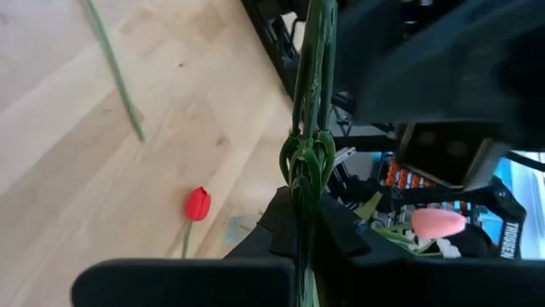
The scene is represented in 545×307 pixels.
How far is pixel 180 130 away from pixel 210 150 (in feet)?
0.206

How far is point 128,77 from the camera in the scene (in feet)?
1.062

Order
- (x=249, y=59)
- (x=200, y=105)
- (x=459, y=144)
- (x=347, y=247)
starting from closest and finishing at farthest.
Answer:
1. (x=347, y=247)
2. (x=459, y=144)
3. (x=200, y=105)
4. (x=249, y=59)

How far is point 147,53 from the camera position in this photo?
1.122ft

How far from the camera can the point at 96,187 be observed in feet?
0.986

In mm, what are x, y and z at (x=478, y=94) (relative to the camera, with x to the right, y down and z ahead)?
(66, -20, 89)

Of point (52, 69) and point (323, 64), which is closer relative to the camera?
point (323, 64)

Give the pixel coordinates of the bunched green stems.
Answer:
(306,182)

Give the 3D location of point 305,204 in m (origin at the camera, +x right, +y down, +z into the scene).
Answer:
(0.010, 0.016, 0.090)

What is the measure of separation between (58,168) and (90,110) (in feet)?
0.221

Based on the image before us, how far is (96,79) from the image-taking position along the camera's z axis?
0.974 ft

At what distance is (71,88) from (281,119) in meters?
0.381

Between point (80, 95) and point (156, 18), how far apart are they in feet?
0.458

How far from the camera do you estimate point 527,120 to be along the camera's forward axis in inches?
3.64

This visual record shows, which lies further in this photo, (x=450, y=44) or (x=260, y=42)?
(x=260, y=42)

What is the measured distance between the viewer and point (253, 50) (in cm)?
50.6

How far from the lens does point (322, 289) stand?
7.9 centimetres

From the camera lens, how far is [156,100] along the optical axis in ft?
1.160
